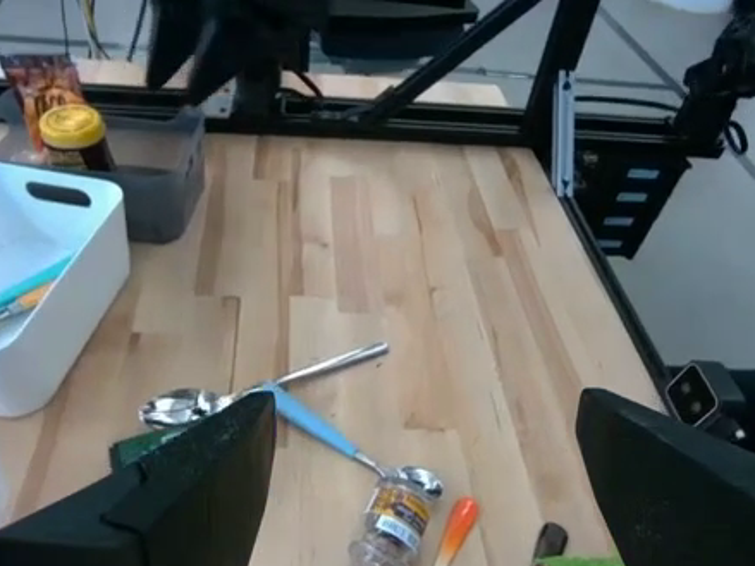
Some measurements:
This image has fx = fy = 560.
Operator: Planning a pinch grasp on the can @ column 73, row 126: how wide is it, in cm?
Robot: 4.6cm
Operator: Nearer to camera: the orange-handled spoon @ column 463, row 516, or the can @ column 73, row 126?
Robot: The orange-handled spoon
